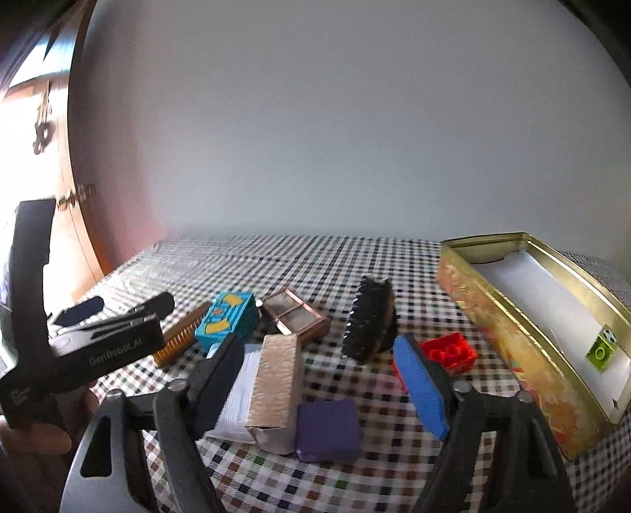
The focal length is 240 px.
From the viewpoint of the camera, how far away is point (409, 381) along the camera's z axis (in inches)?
3.49

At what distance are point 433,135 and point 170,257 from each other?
0.53 metres

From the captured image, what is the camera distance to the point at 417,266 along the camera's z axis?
31.8 centimetres

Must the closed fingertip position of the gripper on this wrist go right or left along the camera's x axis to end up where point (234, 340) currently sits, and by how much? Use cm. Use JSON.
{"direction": "left", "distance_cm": 3.8}

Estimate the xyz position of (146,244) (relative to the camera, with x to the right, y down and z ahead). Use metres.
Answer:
(-0.543, -0.084, 0.625)

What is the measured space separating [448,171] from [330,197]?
211 millimetres

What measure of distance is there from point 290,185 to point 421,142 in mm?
241

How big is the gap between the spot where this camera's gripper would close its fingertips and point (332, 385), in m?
0.07

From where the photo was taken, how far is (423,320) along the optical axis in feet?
0.74

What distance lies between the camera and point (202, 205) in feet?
1.62

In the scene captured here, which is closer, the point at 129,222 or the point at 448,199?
the point at 448,199

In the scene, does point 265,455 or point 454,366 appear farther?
point 454,366

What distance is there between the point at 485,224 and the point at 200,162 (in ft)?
1.91

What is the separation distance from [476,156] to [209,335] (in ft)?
1.46

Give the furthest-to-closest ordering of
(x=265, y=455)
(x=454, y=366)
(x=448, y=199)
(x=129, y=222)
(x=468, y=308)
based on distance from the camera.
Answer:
1. (x=129, y=222)
2. (x=448, y=199)
3. (x=468, y=308)
4. (x=454, y=366)
5. (x=265, y=455)

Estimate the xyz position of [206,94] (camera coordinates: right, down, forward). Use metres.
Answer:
(-0.229, -0.361, 0.359)

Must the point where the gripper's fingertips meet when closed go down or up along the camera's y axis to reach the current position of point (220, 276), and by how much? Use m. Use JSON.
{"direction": "up", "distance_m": 0.029}

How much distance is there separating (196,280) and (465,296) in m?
0.36

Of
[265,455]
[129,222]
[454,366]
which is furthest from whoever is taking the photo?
[129,222]

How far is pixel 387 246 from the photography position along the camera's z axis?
37.9 cm

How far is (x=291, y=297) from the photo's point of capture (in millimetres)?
249

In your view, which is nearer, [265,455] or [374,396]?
[265,455]

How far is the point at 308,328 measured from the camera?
0.689 feet

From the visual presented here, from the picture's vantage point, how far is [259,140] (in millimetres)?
390

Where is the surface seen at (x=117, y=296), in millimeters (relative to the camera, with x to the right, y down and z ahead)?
(-350, 44, 314)

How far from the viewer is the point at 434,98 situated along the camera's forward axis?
0.903ft

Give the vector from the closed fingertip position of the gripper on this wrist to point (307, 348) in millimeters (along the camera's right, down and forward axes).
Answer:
(-11, 33, 82)
